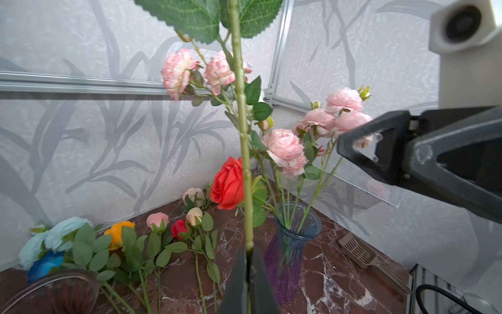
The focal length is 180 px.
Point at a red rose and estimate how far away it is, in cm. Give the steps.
Pixel: (227, 189)
Endpoints: (227, 161), (227, 209)
Size in pixels = 209 - 161 = 48 px
Physical size ≈ 7.4 cm
Depth = focal length × physical size / size in pixels = 180 × 7.4 / 48 = 27.8 cm
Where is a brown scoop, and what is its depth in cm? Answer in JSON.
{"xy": [359, 251], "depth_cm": 59.9}
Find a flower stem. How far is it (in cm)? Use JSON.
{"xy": [246, 170], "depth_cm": 8.8}
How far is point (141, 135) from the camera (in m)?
0.536
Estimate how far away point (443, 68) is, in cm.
14.7
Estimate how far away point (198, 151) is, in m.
0.708
